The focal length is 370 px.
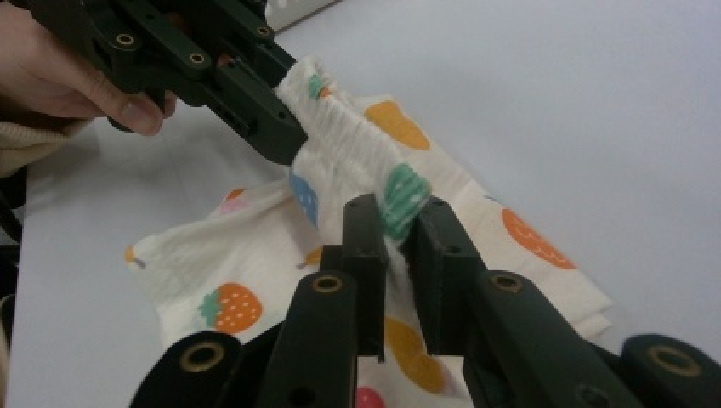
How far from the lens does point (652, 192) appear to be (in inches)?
6.36

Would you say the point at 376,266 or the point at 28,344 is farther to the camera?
the point at 28,344

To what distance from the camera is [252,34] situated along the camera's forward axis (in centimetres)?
14.9

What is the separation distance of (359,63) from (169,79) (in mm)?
165

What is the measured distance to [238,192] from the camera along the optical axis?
0.655ft

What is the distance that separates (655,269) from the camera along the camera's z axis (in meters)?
0.14

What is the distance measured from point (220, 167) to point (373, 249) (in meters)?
0.19

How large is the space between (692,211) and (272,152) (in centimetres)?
17.2

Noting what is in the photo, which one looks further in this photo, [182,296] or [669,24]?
[669,24]

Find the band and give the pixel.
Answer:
(340,128)

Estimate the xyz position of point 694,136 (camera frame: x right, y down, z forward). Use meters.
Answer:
(0.158, -0.031, 0.173)

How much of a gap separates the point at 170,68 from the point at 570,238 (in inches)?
6.85

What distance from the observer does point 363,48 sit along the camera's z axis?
287 millimetres

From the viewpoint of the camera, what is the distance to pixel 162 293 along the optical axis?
7.19 inches

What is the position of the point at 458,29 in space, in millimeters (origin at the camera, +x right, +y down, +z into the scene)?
(73, -128, 272)

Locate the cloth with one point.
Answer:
[221, 281]

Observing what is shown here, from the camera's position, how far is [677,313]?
0.432 ft

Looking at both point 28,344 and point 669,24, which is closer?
point 28,344

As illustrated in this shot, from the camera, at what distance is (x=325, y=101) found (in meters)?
0.11
